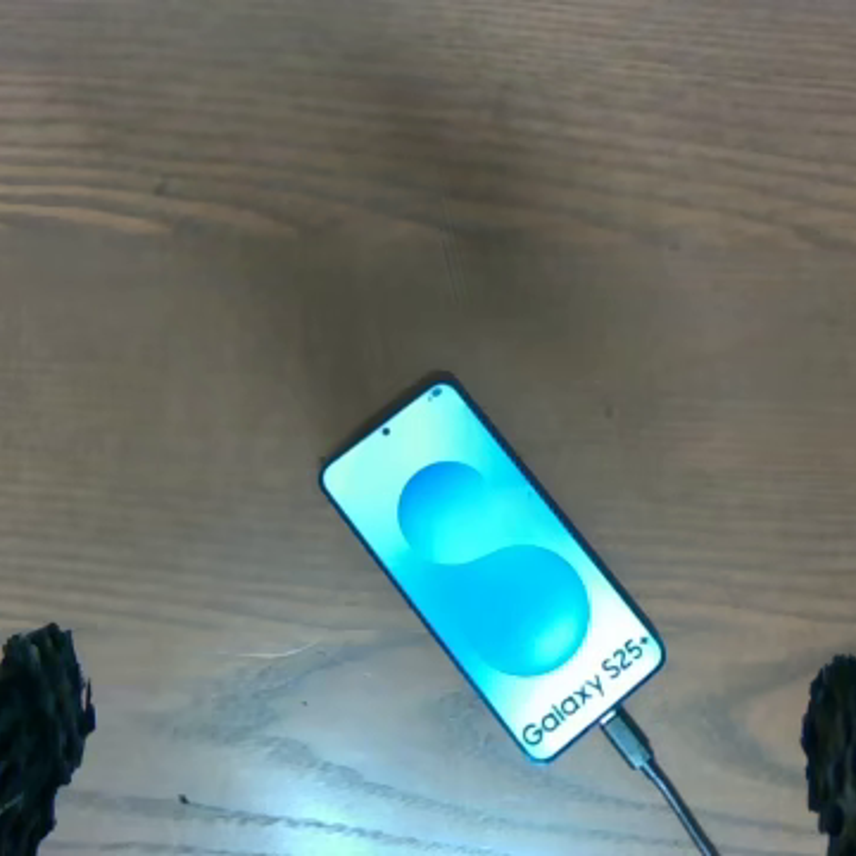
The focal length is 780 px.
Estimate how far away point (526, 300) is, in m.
0.36
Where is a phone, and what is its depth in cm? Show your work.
Location: (543, 631)
Opposite edges: (377, 417), (606, 712)
Size in pixels = sqrt((606 - 377)^2 + (712 - 417)^2) = 373 px
True size: about 16.0 cm
Distance from the camera = focal length * true size / size in pixels = 780 * 16.0 / 373 = 33.5 cm
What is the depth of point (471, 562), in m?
0.33
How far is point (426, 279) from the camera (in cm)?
36.3
